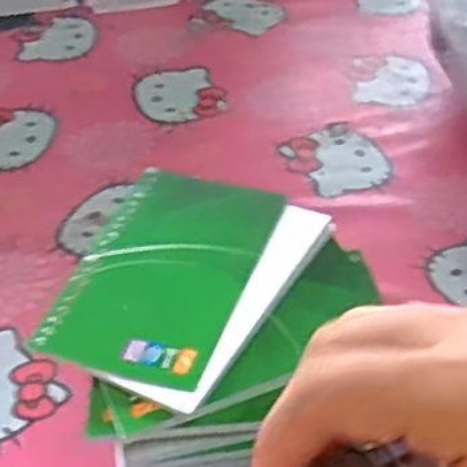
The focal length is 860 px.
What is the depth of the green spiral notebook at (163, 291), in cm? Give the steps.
Opposite edges: (258, 188), (118, 387)
Actual span ≈ 11.4 cm
Span in pixels = √((258 - 118)² + (387 - 188)²) = 243 px
Distance = focal length · actual span / span in pixels = 860 · 11.4 / 243 = 40.3 cm
